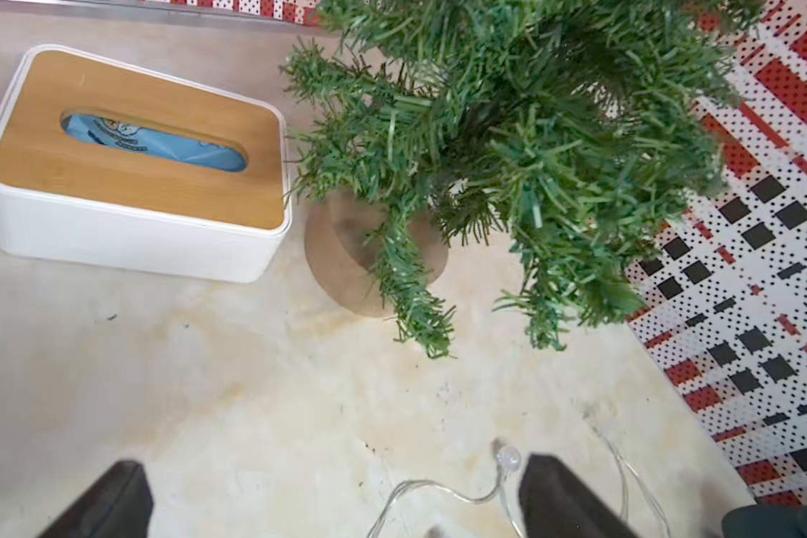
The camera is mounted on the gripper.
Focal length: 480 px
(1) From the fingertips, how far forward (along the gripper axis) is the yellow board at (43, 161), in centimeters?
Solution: 19.7 cm
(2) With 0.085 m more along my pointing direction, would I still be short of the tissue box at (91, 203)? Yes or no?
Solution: yes
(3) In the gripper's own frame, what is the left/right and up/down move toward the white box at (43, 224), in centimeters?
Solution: left by 16.7 cm / down by 4.3 cm
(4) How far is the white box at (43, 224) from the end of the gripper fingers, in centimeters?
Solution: 25.1 cm
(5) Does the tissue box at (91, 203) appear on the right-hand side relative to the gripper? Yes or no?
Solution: no
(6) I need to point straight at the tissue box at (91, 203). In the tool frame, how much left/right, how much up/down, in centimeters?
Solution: left by 13.7 cm / down by 3.1 cm
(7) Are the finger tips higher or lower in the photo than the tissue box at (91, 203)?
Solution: lower
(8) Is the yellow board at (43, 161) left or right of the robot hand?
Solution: left
